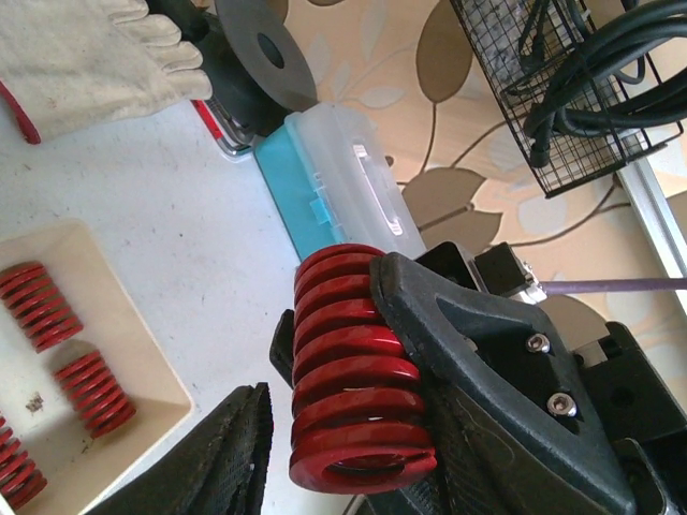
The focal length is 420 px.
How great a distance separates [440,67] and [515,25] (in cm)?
16.2

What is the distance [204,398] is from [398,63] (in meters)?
0.523

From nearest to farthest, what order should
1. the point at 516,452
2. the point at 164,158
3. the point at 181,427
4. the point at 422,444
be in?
the point at 516,452 → the point at 422,444 → the point at 181,427 → the point at 164,158

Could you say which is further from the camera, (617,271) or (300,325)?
(617,271)

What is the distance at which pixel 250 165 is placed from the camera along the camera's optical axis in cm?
55.5

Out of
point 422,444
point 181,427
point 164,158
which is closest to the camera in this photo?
point 422,444

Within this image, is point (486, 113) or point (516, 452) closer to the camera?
point (516, 452)

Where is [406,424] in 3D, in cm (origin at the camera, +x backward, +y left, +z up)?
(-8.3, -1.1, -3.2)

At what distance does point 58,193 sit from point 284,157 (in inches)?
10.76

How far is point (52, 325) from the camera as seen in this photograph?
0.874 ft

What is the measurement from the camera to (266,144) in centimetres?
55.2

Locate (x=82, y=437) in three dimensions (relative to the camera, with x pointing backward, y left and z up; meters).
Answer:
(-0.275, 0.179, -0.116)

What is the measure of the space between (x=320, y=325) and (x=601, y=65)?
405mm

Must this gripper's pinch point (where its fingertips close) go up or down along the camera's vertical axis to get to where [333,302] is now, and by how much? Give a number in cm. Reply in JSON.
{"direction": "up", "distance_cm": 2.4}

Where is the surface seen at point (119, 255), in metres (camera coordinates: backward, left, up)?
(-0.352, 0.195, 0.006)

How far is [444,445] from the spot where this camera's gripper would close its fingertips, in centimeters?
2.5

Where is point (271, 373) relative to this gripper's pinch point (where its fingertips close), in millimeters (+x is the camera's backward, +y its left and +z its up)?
(-353, 86, -86)

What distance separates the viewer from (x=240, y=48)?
52.2 centimetres

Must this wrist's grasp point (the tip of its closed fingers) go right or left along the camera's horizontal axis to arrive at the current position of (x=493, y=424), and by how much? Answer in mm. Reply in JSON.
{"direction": "right", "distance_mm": 23}

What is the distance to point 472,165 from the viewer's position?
603 mm

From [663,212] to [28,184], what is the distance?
0.633m

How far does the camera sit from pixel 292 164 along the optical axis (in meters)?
0.542

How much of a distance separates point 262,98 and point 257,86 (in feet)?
0.054

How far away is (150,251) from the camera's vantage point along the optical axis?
14.95 inches

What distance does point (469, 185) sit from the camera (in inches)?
24.02

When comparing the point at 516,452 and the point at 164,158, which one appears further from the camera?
the point at 164,158

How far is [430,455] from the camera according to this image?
85 mm
